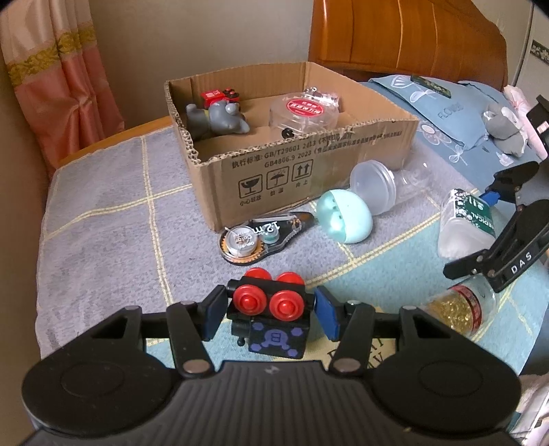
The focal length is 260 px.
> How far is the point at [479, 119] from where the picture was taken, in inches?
24.3 in.
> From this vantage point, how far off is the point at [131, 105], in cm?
72.8 cm.
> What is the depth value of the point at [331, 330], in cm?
10.9 cm.
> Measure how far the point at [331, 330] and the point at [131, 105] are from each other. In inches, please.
37.2 in.
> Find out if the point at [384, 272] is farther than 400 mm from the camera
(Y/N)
N.
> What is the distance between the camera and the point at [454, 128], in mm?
583 mm.
